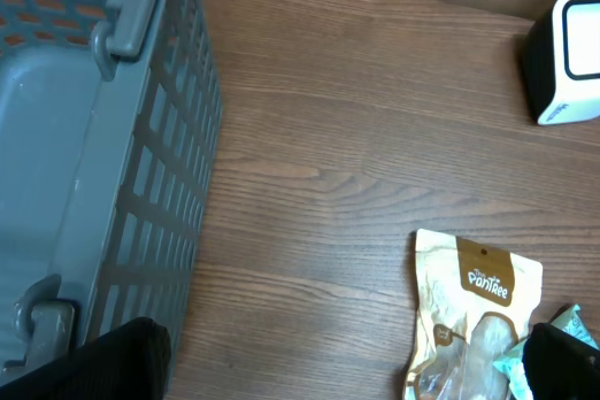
Is the grey basket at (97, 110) rightward of where the gripper currently is?
1. No
2. Yes
1.
In the approach direction, what's the distance between the fingertips and the grey basket?
1. 6.8 inches
2. 3.5 inches
2.
What is the lateral distance, with direction, from the gripper tips to the brown pouch?
1. left 5.3 inches
2. right 5.3 inches
2.
